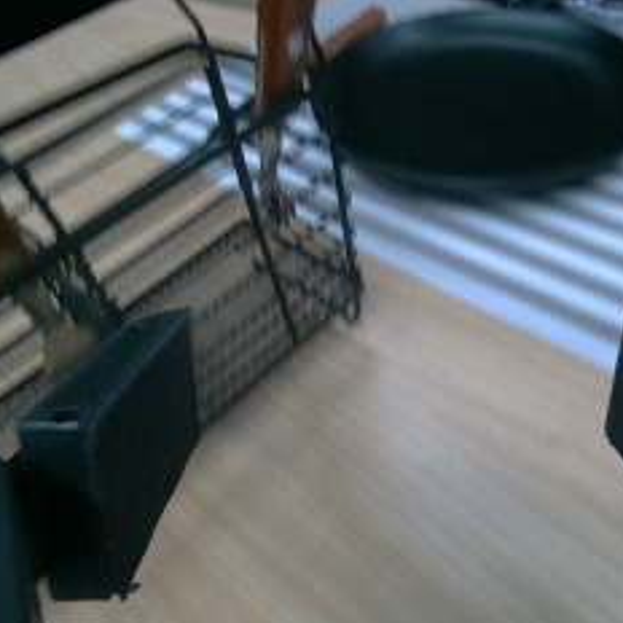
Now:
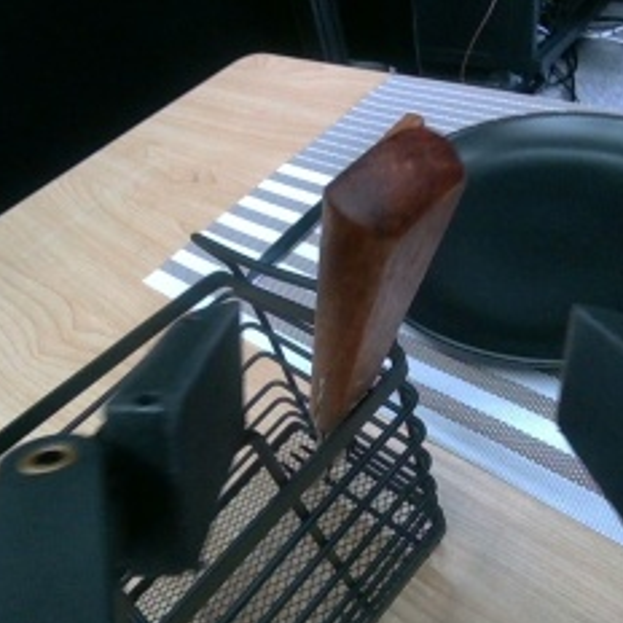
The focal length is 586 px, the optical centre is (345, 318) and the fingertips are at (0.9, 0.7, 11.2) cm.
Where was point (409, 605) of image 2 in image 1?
[331, 360]
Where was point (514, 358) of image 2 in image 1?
[437, 182]
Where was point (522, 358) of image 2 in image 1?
[444, 181]
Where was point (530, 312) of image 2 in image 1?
[459, 159]
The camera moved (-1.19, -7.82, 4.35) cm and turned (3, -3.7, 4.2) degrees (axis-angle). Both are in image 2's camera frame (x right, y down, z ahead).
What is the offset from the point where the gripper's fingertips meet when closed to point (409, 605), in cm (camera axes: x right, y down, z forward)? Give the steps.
In image 1: (331, 360)
Lens distortion: small
With the camera's turn undone = (331, 360) rotated by (-3, 3.7, -4.2) degrees = (373, 391)
Disparity in y = 391 − 605 = -214 px
Pixels from centre = 391 − 318 = 73 px
Depth = (focal length × move down − pixels from centre × move ahead) / disparity = (586 × (-7.82) − 73 × 4.35) / (-214) = (-4582.52 − 317.55) / (-214) = -4900.07 / (-214) = 22.9 cm
Right of the camera = (x − centre x) × depth / focal length = (409 − 345) × 22.9 / 586 = 2.5 cm
Down from the camera = (y − centre y) × depth / focal length = (605 − 318) × 22.9 / 586 = 11.2 cm
Offset = (right, down, depth) − fingertips = (2.5, 11.2, 22.9) − (0.9, 0.7, 11.2) = (1.6, 10.5, 11.7) cm
Between the fingers? no
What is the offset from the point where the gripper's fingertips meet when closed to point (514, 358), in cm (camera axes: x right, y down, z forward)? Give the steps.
In image 1: (437, 182)
Lens distortion: small
With the camera's turn undone = (437, 182) rotated by (-3, 3.7, -4.2) degrees = (466, 205)
Disparity in y = 205 − 358 = -153 px
Pixels from centre = 205 − 318 = -113 px
Depth = (focal length × move down − pixels from centre × move ahead) / disparity = (586 × (-7.82) − (-113) × 4.35) / (-153) = (-4582.52 − (-491.55)) / (-153) = -4090.97 / (-153) = 26.7 cm
Right of the camera = (x − centre x) × depth / focal length = (514 − 345) × 26.7 / 586 = 7.7 cm
Down from the camera = (y − centre y) × depth / focal length = (358 − 318) × 26.7 / 586 = 1.8 cm
Offset = (right, down, depth) − fingertips = (7.7, 1.8, 26.7) − (0.9, 0.7, 11.2) = (6.8, 1.1, 15.5) cm
Between the fingers? no
